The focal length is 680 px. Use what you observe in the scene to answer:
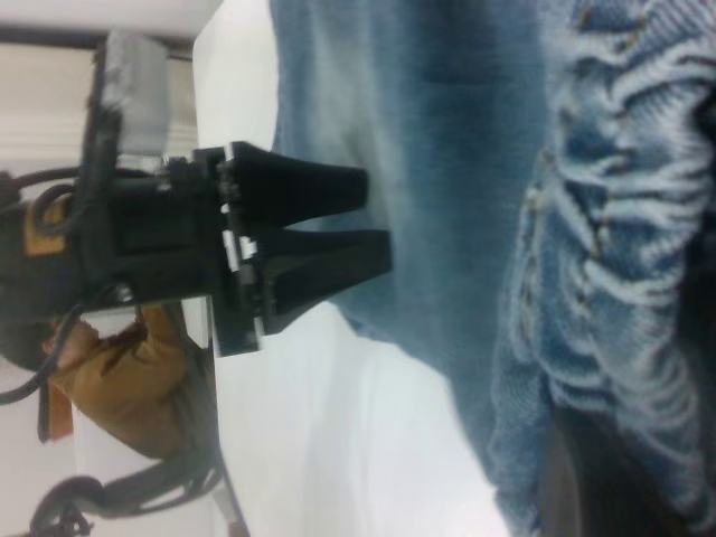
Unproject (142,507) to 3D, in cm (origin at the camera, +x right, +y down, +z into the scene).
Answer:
(-63.8, 71.1, 209.1)

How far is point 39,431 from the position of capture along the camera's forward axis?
3103 mm

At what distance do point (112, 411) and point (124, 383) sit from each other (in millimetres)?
108

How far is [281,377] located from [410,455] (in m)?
0.253

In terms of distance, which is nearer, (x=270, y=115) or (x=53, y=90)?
(x=270, y=115)

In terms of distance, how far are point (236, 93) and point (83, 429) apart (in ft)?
8.299

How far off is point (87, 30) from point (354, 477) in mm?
728

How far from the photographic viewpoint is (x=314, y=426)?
0.535m

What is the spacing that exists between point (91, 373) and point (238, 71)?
1.509m

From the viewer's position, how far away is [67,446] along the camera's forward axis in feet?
10.440

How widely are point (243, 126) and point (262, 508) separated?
1.290 ft

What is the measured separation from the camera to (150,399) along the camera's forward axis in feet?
6.544

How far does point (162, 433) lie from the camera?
2.075 meters

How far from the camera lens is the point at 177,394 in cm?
201.1

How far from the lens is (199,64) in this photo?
32.88 inches

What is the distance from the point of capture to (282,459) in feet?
2.078

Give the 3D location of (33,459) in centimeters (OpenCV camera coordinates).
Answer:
(-146.0, 84.7, 314.3)

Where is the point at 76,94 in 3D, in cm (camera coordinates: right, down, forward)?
(-37.1, -24.3, 92.6)

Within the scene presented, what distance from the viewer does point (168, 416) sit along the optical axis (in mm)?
2047
